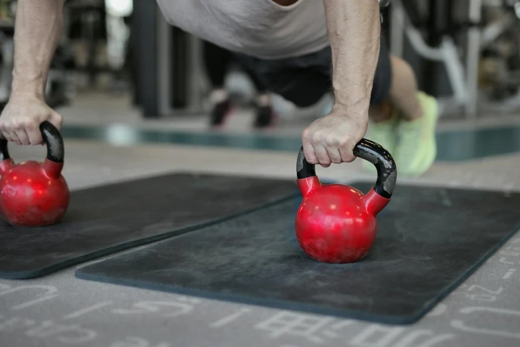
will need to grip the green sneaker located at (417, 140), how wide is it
0.10 m
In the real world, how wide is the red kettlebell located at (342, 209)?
0.16 m
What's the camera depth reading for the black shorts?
2.18 m
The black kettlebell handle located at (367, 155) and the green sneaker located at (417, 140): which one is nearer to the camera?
The black kettlebell handle
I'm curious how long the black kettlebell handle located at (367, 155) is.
0.16 m
